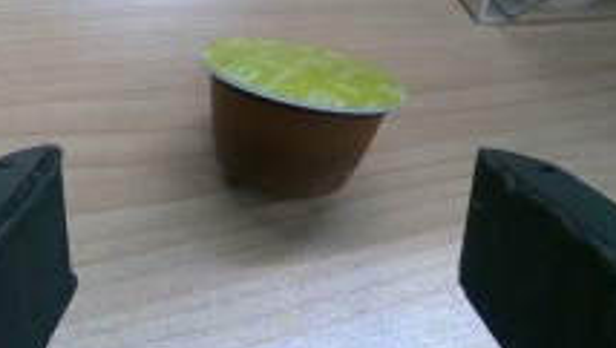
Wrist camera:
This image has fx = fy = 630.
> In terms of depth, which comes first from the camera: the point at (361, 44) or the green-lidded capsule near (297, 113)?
It looks like the green-lidded capsule near (297, 113) is nearer.
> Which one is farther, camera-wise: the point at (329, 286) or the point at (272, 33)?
The point at (272, 33) is further.
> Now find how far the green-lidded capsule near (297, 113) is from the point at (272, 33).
I'd say 8.8 centimeters.
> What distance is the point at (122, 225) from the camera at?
Estimated at 15.8 centimeters.
